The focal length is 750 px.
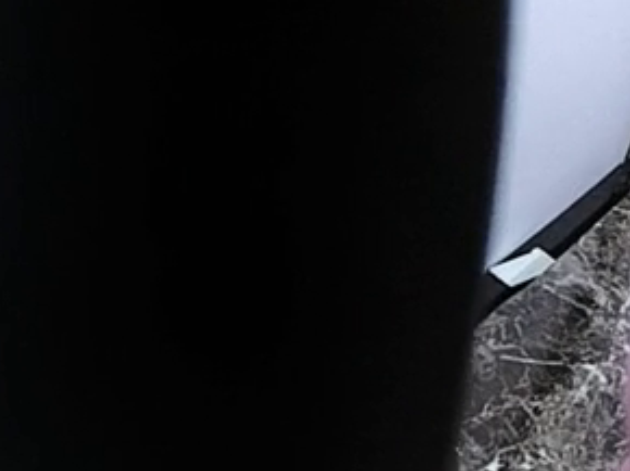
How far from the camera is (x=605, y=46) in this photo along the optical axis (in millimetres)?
555

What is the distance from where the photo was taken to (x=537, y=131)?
499 millimetres

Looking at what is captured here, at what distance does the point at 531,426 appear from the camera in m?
0.390

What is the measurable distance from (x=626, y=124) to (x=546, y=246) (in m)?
0.236

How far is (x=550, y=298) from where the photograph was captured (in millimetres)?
499

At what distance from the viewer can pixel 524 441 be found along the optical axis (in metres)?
0.380

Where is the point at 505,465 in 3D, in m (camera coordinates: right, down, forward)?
(0.100, 0.116, 0.363)

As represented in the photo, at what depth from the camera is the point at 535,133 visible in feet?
1.632

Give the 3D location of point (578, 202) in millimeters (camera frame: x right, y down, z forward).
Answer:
(243, -31, 658)

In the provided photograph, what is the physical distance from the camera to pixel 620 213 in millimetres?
628

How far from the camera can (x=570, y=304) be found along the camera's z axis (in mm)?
494

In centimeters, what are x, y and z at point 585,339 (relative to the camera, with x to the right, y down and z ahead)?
(17.8, 6.6, 46.4)

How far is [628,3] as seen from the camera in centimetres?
56.3
